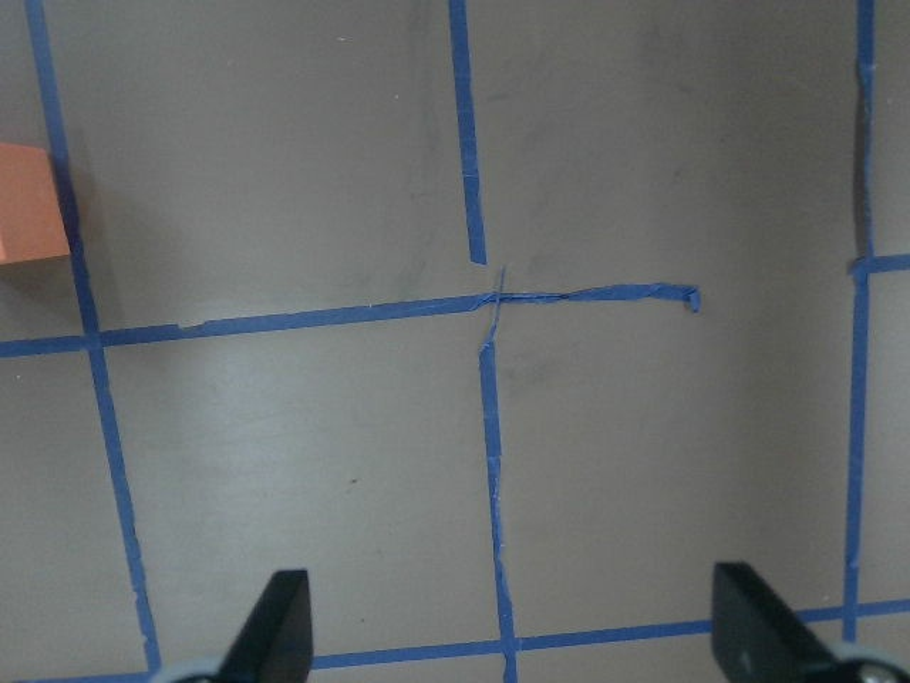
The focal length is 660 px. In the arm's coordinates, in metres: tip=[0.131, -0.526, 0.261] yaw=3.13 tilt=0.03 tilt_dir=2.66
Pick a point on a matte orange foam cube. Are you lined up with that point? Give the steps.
Matte orange foam cube: at (33, 235)
Where the gripper would land: (470, 387)
Offset right in the picture: about -0.242 m
Offset up in the picture: about 0.099 m
Picture right, in the arm's axes = (cos(yaw), sin(yaw)) = (cos(3.13), sin(3.13)) = (-1.000, 0.012)
Picture up, in the arm's axes = (-sin(yaw), cos(yaw)) = (-0.012, -1.000)
Move = offset right * picture right + offset up * picture up = -0.242 * (-1.000, 0.012) + 0.099 * (-0.012, -1.000) = (0.241, -0.102) m
Target = tip + move = (0.131, -0.526) + (0.241, -0.102) = (0.372, -0.628) m
Length of the move = sqrt(0.241^2 + (-0.102)^2) = 0.262 m
Lined up (within 0.02 m)? 0.262 >= 0.02, so no
